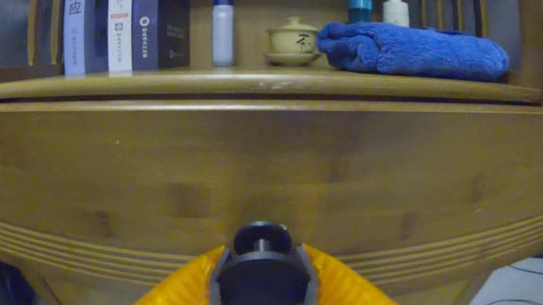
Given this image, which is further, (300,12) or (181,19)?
(300,12)

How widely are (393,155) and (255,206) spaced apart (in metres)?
0.08

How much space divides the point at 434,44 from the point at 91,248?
1.089 feet

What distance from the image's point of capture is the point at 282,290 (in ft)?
0.37

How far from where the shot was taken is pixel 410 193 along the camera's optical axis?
0.559ft

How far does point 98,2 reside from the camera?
326 mm

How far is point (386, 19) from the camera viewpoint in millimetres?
441

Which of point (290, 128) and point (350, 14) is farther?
point (350, 14)

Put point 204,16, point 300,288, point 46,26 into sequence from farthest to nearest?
1. point 204,16
2. point 46,26
3. point 300,288

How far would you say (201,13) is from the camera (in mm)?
482

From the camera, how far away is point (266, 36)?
19.90 inches

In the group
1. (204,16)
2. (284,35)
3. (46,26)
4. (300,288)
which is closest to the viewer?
(300,288)

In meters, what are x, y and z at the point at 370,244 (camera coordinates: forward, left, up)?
(0.180, -0.062, -0.067)

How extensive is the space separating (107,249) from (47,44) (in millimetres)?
310

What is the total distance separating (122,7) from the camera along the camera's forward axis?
0.33m

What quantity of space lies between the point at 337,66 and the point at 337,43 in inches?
1.33

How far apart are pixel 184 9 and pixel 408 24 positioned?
0.38 metres

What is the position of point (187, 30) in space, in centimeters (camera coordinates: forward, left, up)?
(47.3, 14.2, 23.4)

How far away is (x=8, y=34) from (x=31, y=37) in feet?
1.04

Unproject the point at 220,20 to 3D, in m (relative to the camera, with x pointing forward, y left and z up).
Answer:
(0.402, 0.072, 0.216)

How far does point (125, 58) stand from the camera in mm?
356

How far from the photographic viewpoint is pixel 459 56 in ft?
0.78

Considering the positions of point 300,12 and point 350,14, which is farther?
point 300,12
